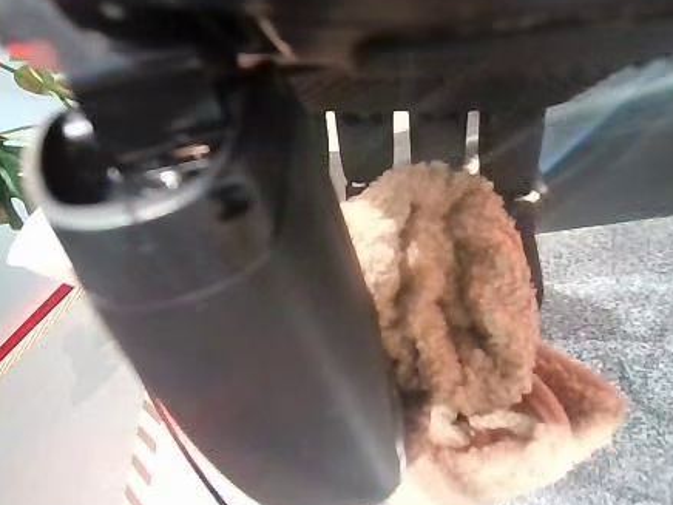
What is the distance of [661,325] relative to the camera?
1.451ft

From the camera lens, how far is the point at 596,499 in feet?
1.32

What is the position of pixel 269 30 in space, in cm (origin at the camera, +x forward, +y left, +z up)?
(5.5, 0.8, 2.6)

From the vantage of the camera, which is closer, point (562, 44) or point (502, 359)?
point (562, 44)

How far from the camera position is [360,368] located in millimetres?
74

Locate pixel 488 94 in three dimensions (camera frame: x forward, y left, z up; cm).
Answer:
(6.8, -2.3, 2.4)

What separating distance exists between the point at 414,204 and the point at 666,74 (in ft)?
0.55

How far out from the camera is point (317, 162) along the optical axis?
0.209ft

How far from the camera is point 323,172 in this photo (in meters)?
0.07

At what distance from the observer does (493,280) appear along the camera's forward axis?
0.08 m

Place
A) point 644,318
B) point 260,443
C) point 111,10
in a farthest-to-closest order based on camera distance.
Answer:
1. point 644,318
2. point 260,443
3. point 111,10

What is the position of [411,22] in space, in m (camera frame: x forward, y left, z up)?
(0.053, -0.009, 0.027)

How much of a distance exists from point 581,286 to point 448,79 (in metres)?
0.54

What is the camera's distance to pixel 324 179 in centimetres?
6.6

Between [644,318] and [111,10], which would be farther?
[644,318]

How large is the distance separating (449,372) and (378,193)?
3.5cm

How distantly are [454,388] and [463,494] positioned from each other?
0.91 inches

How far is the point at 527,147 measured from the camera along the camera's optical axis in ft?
0.32

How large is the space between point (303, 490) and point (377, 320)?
0.110 ft

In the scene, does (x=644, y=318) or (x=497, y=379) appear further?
(x=644, y=318)

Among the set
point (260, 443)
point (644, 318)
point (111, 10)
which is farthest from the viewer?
point (644, 318)

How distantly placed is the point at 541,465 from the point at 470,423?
1.7cm

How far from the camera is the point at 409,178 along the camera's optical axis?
0.09 metres
